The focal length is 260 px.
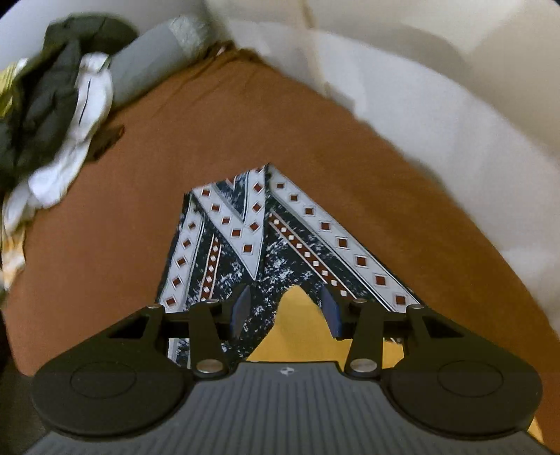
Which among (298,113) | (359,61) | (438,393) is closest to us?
(438,393)

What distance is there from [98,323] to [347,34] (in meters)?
0.442

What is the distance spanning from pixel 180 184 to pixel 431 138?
11.72 inches

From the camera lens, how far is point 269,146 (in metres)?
0.318

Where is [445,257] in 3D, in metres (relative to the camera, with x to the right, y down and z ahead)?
(0.151, 0.028, 0.208)

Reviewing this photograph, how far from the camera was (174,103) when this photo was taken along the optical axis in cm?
43.1

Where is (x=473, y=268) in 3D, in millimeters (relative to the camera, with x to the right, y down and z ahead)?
(179, 38, 197)

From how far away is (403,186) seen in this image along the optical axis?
0.263m

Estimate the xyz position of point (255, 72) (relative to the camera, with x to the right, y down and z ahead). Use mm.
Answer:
(-54, -306, 450)

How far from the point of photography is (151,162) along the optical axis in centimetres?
33.3

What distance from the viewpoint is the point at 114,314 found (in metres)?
0.226

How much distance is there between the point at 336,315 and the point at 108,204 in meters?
0.344

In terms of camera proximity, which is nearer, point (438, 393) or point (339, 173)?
point (438, 393)

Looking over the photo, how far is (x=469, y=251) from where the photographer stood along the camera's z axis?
0.680 feet

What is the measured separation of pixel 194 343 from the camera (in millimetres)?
66

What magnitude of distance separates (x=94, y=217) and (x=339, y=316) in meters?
0.354

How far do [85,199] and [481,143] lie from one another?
51.5cm

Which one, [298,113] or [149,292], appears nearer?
[149,292]

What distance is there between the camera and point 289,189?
25.7 centimetres

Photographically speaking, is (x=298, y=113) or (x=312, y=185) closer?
(x=312, y=185)

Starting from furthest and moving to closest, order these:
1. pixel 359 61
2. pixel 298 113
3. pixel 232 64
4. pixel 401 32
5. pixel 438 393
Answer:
1. pixel 232 64
2. pixel 298 113
3. pixel 359 61
4. pixel 401 32
5. pixel 438 393

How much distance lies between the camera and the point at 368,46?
234mm

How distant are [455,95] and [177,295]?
1.035 feet
